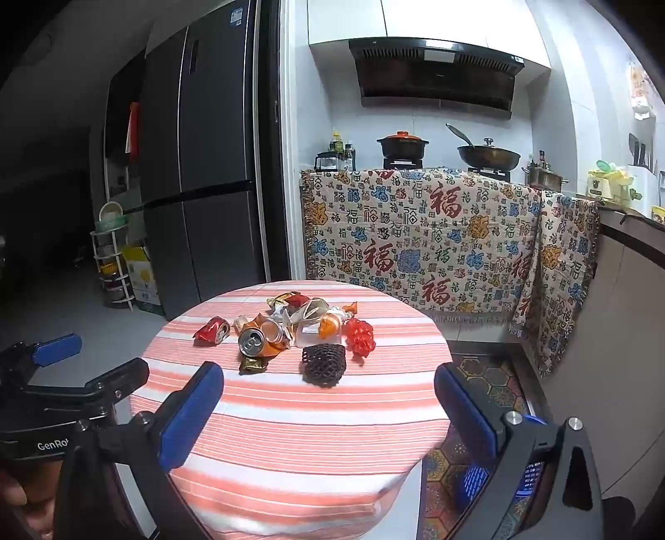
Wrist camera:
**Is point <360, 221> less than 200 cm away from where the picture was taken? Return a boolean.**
True

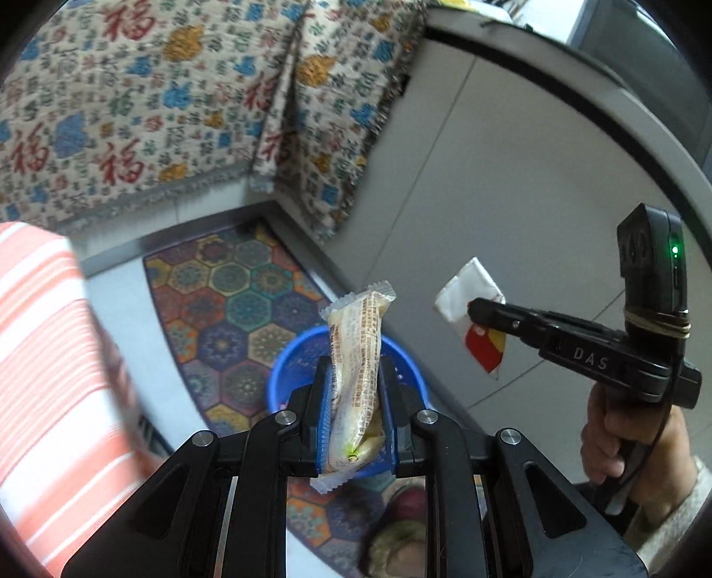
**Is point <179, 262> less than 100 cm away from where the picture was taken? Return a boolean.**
True

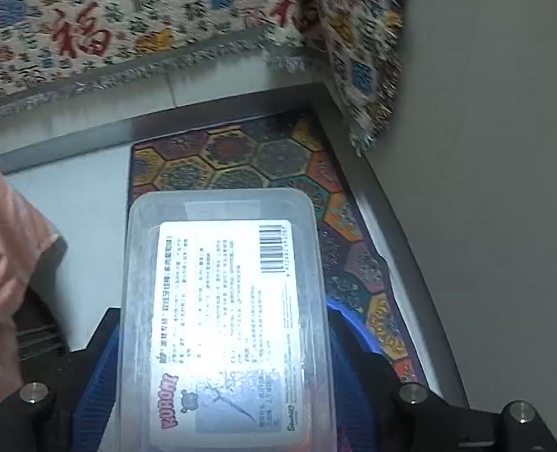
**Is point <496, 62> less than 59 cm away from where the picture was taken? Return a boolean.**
True

